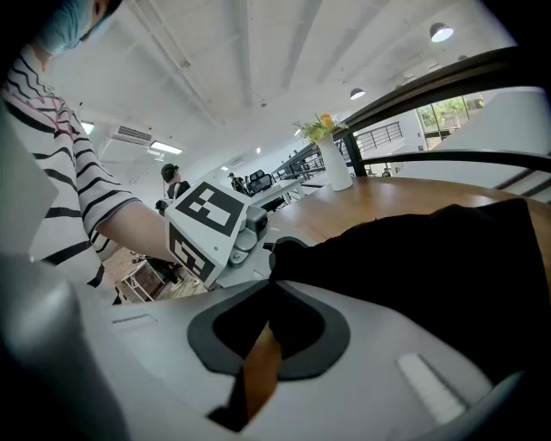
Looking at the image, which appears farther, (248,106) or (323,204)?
(248,106)

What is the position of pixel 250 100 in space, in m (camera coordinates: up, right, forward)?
(3.664, -0.685, 3.250)

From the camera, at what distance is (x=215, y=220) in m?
0.10

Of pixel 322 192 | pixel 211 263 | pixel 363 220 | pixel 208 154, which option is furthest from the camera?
pixel 208 154

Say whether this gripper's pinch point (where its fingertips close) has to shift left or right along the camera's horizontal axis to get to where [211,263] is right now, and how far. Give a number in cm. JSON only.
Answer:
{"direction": "left", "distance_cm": 3.8}

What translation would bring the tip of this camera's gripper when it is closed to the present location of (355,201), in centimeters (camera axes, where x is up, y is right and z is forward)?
(10.3, 27.3, 27.0)

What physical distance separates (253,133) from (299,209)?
4.36 metres

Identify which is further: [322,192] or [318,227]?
[322,192]

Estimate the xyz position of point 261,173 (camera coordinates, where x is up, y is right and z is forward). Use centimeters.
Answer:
(104.9, -27.7, 302.4)

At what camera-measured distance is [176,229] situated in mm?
87

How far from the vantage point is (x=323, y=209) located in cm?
45.1

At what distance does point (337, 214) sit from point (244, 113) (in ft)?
15.46

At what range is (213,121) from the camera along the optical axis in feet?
10.73

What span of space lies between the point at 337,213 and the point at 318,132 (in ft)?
1.13

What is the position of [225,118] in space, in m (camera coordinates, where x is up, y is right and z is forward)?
(3.199, -1.540, 3.491)

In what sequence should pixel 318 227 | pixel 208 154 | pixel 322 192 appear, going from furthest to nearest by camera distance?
pixel 208 154 → pixel 322 192 → pixel 318 227

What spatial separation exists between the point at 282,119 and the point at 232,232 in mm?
4896

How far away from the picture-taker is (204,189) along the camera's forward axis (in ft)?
0.40

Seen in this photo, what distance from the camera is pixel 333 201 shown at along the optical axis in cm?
46.6

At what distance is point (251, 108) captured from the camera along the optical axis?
11.344ft

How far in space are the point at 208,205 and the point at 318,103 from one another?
17.779 ft

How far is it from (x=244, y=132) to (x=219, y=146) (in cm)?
97.5

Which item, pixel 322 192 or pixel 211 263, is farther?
pixel 322 192

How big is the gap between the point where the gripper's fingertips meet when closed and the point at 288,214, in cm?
48.4

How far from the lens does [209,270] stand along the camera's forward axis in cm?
9.5

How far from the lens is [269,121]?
146.64 inches

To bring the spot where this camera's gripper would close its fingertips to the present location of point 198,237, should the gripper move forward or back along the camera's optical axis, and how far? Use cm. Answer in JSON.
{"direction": "back", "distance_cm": 1.9}
